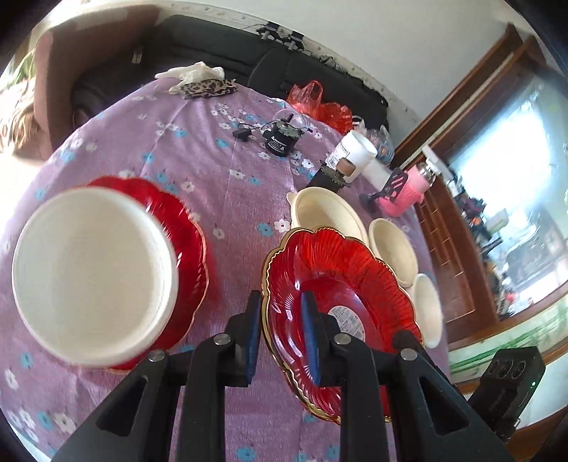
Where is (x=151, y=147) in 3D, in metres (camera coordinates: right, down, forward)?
(-0.213, -0.152, 0.287)

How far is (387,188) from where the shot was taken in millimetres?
455

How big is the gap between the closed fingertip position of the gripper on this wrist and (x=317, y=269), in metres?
0.05

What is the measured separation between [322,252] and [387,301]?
0.277ft

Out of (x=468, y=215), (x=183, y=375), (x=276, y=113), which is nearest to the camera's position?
(x=183, y=375)

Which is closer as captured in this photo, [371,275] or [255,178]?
[371,275]

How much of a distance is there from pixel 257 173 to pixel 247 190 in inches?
2.12

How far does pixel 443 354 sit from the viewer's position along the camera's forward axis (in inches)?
15.00

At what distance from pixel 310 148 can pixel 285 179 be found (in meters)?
0.17

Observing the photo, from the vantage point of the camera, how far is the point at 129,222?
0.549 ft

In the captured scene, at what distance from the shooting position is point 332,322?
0.09m

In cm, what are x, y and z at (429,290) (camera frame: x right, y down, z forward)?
(31.9, 11.0, 38.8)

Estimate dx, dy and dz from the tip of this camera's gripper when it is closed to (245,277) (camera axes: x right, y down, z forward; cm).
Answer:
(-4.6, 1.1, 13.5)

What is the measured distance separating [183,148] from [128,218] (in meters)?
0.20

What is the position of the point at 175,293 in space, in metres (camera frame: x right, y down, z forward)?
(-0.085, 0.042, 0.156)

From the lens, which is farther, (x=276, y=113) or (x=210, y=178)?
(x=276, y=113)

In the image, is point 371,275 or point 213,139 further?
point 213,139

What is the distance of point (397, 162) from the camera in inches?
61.07

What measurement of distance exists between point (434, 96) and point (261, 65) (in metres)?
1.47

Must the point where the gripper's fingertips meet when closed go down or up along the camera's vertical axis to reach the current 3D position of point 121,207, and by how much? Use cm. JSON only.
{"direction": "up", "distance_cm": 6.6}

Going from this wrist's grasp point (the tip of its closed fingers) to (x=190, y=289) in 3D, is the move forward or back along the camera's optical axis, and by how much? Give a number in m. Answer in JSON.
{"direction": "forward", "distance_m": 0.056}

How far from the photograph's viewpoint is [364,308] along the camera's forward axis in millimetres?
182

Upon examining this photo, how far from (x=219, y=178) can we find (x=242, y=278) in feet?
0.53

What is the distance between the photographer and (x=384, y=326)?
0.542ft

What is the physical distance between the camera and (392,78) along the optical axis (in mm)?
1212

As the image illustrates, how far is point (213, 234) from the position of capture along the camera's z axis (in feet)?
0.89

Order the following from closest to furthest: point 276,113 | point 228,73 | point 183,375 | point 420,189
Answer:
point 183,375 → point 420,189 → point 276,113 → point 228,73
